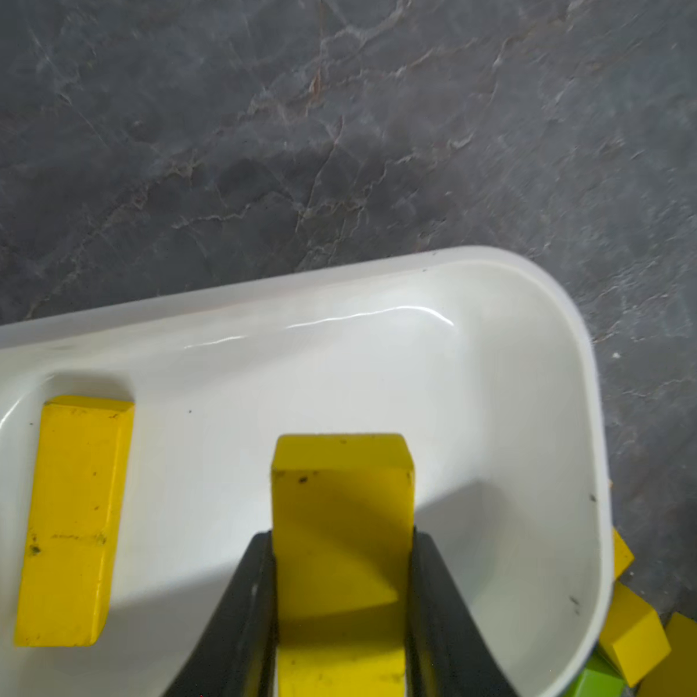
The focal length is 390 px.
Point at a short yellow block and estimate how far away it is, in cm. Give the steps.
Pixel: (632, 642)
Opposite edges: (603, 655), (653, 608)
Span in pixels = √((653 − 603)² + (655 − 608)²) = 69 px
Real span ≈ 3.5 cm
Depth = focal length × real span / span in pixels = 390 × 3.5 / 69 = 19.8 cm
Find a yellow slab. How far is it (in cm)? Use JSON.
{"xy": [625, 557], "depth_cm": 21.7}
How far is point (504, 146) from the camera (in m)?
0.199
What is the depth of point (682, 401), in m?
0.235
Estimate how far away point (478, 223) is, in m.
0.199
